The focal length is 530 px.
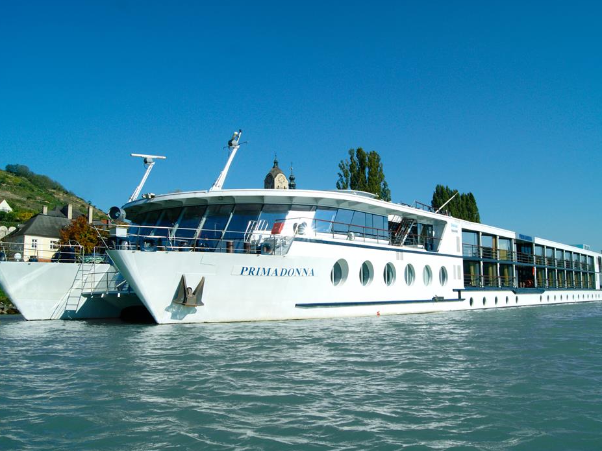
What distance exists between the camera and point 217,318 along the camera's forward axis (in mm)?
16861

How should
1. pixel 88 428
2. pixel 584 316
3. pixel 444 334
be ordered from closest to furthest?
pixel 88 428
pixel 444 334
pixel 584 316

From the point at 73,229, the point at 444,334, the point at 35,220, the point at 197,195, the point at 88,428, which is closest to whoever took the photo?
the point at 88,428

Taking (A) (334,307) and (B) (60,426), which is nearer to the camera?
(B) (60,426)

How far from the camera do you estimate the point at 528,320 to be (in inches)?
821

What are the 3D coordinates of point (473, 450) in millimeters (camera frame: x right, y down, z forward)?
(1807, 2360, 5464)

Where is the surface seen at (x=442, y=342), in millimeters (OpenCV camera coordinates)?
(3620, 3006, 13331)

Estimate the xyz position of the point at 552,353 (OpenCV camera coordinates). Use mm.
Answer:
(5539, 2829, 11343)

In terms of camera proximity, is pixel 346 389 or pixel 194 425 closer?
pixel 194 425

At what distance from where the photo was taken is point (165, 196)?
20.4 meters

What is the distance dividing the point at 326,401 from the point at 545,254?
121 ft

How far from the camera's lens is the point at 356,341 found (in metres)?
13.5

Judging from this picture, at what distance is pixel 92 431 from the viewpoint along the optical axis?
6321mm

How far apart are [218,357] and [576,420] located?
6.76 meters

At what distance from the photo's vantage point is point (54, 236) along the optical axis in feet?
206

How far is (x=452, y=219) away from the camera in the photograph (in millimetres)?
27753

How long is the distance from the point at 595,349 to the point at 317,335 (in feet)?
22.3

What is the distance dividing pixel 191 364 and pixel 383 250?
43.2 ft

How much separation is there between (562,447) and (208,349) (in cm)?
801

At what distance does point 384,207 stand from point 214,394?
15.9m

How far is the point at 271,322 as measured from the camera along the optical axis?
17.5 meters

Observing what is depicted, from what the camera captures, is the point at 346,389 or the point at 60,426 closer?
the point at 60,426

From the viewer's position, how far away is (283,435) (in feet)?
19.8
